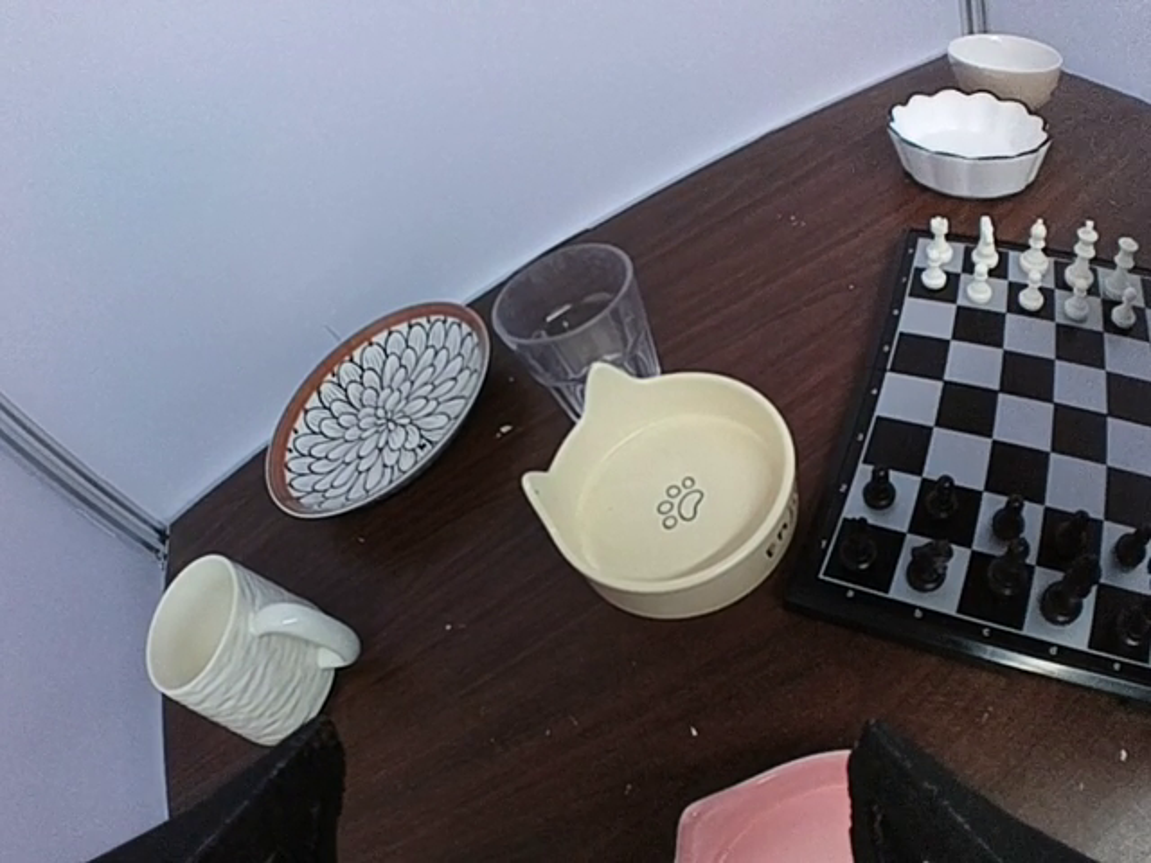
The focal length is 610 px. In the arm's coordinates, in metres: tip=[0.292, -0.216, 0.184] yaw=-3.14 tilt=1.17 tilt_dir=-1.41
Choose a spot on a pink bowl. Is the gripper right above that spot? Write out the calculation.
Pink bowl: pixel (785, 817)
Spot straight below the gripper: (726, 824)
Offset right in the image ≈ 0.021 m
Offset up in the image ≈ 0.002 m
Image right, in the arm's axes = (cos(yaw), sin(yaw)) = (cos(-3.14), sin(-3.14)) = (-1.000, -0.002)
Image up, in the arm's axes = (-sin(yaw), cos(yaw)) = (0.002, -1.000)
Move = offset right × image right + offset up × image up = 0.021 × (-1.000, -0.002) + 0.002 × (0.002, -1.000) = (-0.021, -0.002) m
New position = tip + move = (0.292, -0.216) + (-0.021, -0.002) = (0.271, -0.218) m
Distance to move = √((-0.021)² + (-0.002)²) = 0.021 m
Lined up (within 0.02 m)? 0.021 ≥ 0.02, so no
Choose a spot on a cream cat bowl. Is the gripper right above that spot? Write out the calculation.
Cream cat bowl: pixel (666, 495)
Spot straight below the gripper: (726, 824)
Offset right in the image ≈ -0.020 m
Offset up in the image ≈ 0.169 m
Image right, in the arm's axes = (cos(yaw), sin(yaw)) = (cos(-3.14), sin(-3.14)) = (-1.000, -0.002)
Image up, in the arm's axes = (-sin(yaw), cos(yaw)) = (0.002, -1.000)
Move = offset right × image right + offset up × image up = -0.020 × (-1.000, -0.002) + 0.169 × (0.002, -1.000) = (0.020, -0.169) m
New position = tip + move = (0.292, -0.216) + (0.020, -0.169) = (0.312, -0.385) m
Distance to move = √(0.020² + (-0.169)²) = 0.170 m
Lined up (within 0.02 m)? 0.170 ≥ 0.02, so no
